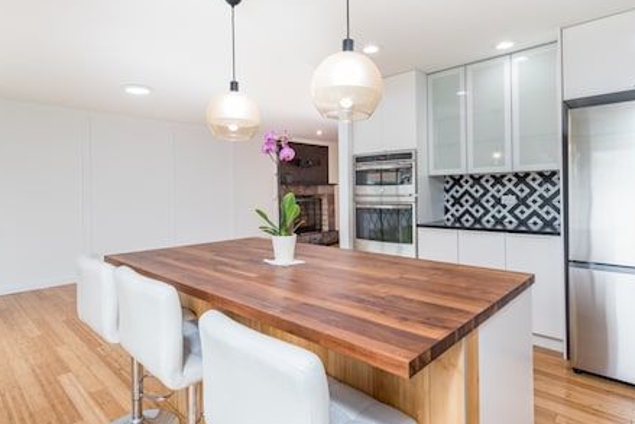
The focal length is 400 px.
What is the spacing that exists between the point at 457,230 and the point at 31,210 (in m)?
4.78

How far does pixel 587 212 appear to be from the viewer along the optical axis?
2.63 m

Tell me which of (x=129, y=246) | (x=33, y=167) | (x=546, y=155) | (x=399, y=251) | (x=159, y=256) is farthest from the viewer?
(x=129, y=246)

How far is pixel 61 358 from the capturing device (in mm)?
2988

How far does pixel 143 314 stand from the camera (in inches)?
59.1

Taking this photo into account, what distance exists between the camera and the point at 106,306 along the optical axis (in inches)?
71.1

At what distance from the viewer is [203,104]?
4.83 m

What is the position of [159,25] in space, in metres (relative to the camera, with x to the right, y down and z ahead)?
(-1.05, -1.25, 2.54)

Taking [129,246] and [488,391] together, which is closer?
[488,391]

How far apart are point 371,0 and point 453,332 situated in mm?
1929

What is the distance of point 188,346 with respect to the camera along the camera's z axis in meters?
1.74

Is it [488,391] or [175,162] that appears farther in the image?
[175,162]

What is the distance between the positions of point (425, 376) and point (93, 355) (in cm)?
273

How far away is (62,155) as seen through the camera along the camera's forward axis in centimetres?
487

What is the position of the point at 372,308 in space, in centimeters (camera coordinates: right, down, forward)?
(18, 31, 133)

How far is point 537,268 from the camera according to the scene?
3013 millimetres

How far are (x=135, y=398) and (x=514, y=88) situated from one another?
339 cm

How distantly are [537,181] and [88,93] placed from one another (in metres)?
4.51

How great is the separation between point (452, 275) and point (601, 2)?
1991mm

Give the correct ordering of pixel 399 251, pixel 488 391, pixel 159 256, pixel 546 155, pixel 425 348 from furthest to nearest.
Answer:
pixel 399 251
pixel 546 155
pixel 159 256
pixel 488 391
pixel 425 348

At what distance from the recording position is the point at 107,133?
5.28 meters

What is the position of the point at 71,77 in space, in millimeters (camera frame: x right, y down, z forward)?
(-2308, -1266, 3578)

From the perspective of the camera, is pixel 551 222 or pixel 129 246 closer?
pixel 551 222
